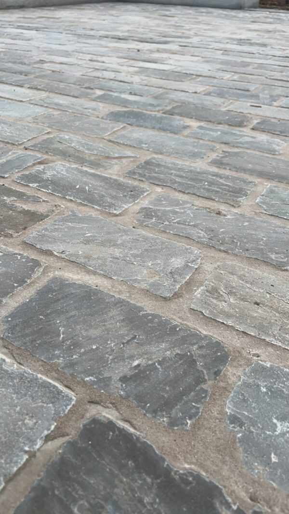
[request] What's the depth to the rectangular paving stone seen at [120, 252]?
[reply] 77.8 cm
